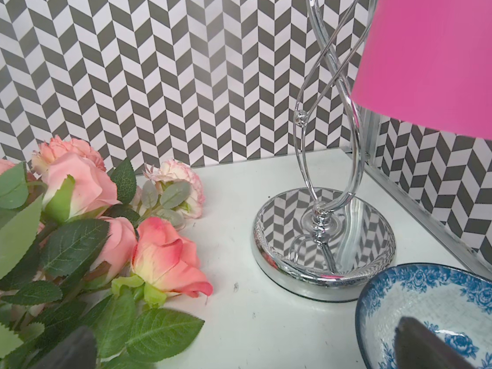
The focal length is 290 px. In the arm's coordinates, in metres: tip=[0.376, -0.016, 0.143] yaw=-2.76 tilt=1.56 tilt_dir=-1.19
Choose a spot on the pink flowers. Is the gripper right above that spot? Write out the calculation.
Pink flowers: at (73, 211)
Going straight down, the gripper lands: below the image
Gap right in the image ≈ -0.126 m
Gap up in the image ≈ 0.141 m
Image right, in the arm's axes = (cos(yaw), sin(yaw)) = (cos(-2.76), sin(-2.76)) = (-0.928, -0.372)
Image up, in the arm's axes = (-sin(yaw), cos(yaw)) = (0.372, -0.928)
Move = gap right × image right + gap up × image up = -0.126 × (-0.928, -0.372) + 0.141 × (0.372, -0.928) = (0.169, -0.084) m
New position = tip + move = (0.376, -0.016) + (0.169, -0.084) = (0.545, -0.100) m
Distance to move = √(0.169² + (-0.084)²) = 0.189 m
Lined up (within 0.02 m)? 0.189 ≥ 0.02, so no
